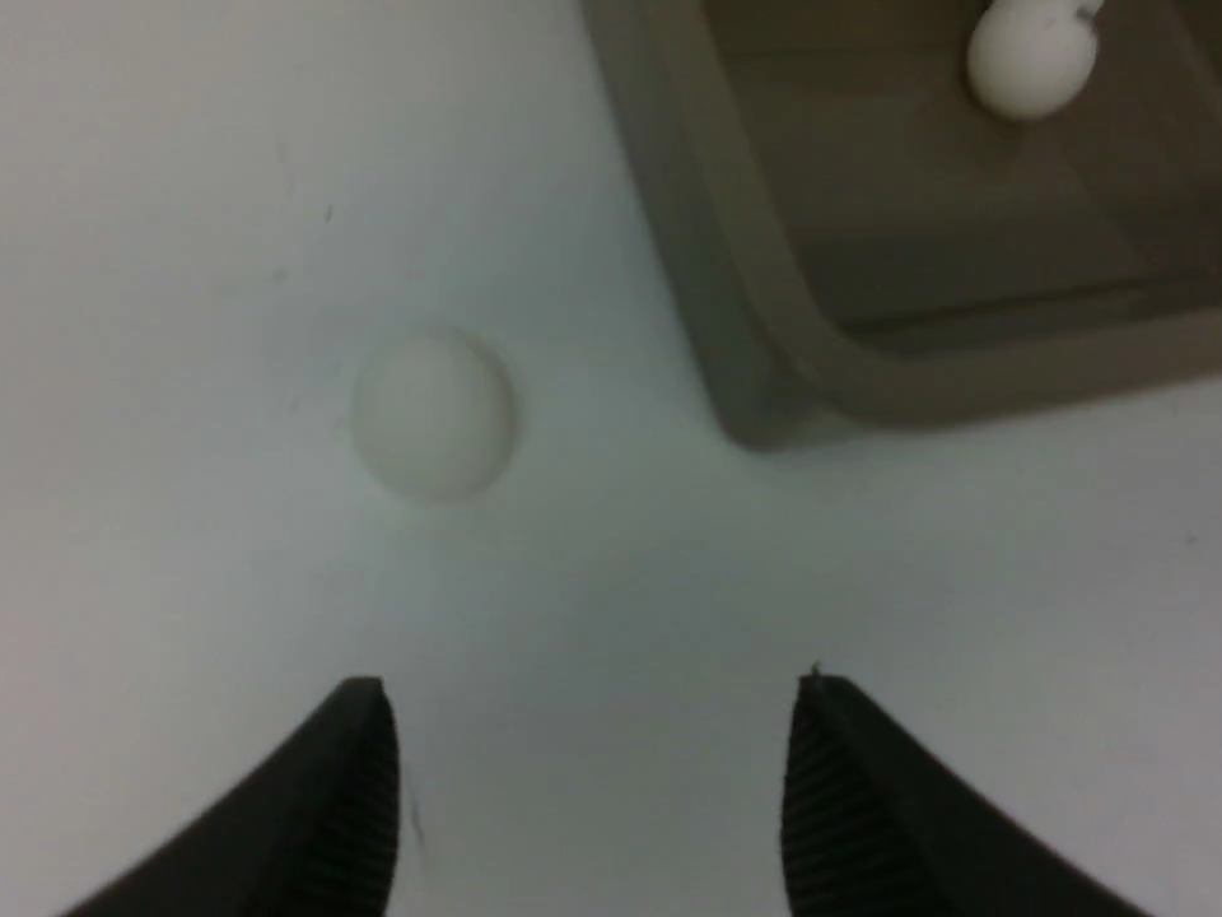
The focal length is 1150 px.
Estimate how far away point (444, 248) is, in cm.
33.7
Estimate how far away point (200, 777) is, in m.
0.260
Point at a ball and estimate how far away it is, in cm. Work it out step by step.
Pixel: (434, 403)
Endpoints: (351, 417), (514, 417)
Apparent size = 514 - 351 = 163 px
Actual size ≈ 4.4 cm
Distance = focal length × actual size / apparent size = 1150 × 4.4 / 163 = 31.0 cm
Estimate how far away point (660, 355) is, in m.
0.340
